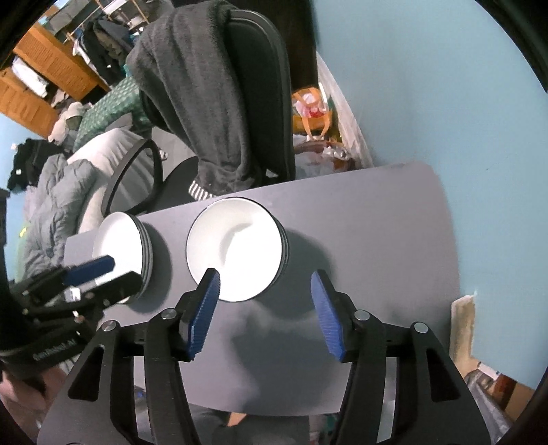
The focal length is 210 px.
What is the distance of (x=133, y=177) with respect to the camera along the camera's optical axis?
1.044 meters

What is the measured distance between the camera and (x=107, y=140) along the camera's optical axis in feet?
2.940

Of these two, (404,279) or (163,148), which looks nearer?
(404,279)

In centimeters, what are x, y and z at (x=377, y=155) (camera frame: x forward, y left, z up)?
(51.8, -31.6, 18.7)

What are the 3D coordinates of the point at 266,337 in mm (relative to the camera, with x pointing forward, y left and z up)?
(275, -1, -168)

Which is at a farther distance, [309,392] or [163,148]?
[163,148]

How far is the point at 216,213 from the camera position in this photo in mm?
252

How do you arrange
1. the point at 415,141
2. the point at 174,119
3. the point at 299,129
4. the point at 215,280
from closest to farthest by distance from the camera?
1. the point at 215,280
2. the point at 415,141
3. the point at 174,119
4. the point at 299,129

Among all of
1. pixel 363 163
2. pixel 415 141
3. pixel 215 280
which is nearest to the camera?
pixel 215 280

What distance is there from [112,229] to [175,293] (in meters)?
0.195

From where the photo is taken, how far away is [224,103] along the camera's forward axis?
33.3 cm

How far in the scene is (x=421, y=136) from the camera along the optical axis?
268 millimetres

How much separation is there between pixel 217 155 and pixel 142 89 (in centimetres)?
25.7

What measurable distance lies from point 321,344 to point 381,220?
196 mm

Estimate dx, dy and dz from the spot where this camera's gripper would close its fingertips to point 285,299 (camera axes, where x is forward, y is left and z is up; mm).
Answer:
(152, -27, -72)

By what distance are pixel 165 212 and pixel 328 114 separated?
0.749 metres

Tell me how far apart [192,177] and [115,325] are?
1.982 ft

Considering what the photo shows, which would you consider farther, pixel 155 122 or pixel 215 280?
pixel 155 122

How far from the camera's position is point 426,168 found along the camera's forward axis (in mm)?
268

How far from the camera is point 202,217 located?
240mm

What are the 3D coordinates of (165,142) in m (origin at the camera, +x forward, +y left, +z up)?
(1.313, 0.712, 0.567)

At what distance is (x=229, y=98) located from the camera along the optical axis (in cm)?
31.5

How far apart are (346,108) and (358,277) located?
25.31 inches

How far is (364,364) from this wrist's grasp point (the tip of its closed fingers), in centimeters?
8.3

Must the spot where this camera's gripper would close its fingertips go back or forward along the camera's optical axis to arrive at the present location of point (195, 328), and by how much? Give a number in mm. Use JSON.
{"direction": "back", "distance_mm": 53}

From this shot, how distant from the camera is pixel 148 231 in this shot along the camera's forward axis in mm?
361

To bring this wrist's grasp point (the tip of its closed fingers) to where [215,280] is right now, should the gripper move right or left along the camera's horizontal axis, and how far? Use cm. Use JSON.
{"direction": "left", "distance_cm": 2.9}
